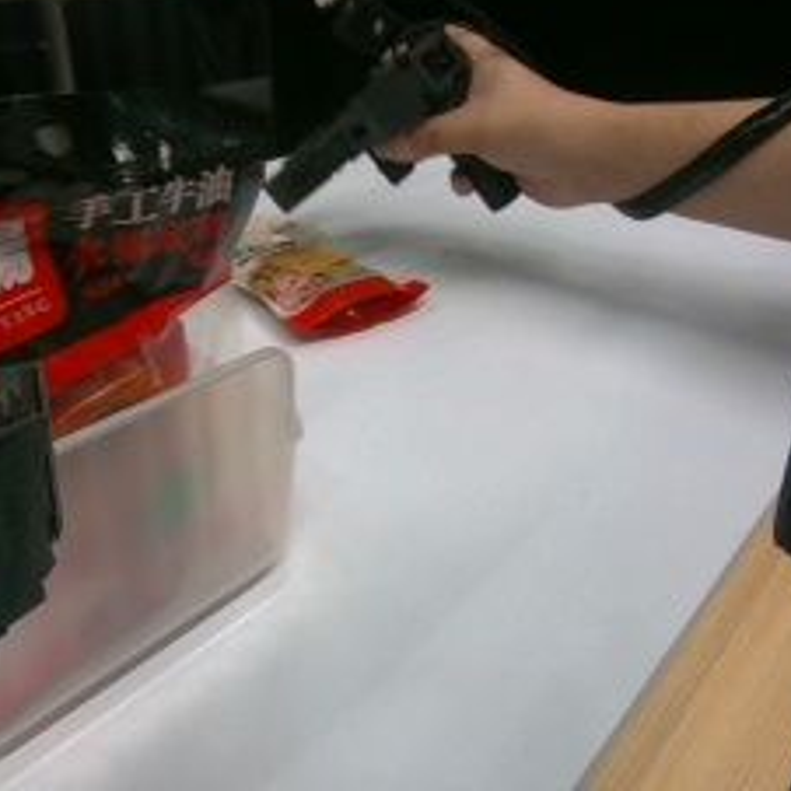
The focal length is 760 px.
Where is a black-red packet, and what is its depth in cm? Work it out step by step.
Pixel: (40, 250)
Edges: (29, 98), (65, 387)
Span in pixels = sqrt((65 - 29)^2 + (387 - 98)^2) = 291 px
True span ≈ 6.6 cm
Distance from the camera = focal length * true span / span in pixels = 760 * 6.6 / 291 = 17.2 cm
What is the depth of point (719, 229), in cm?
55.8
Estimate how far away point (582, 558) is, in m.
0.268
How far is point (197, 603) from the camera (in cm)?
23.2
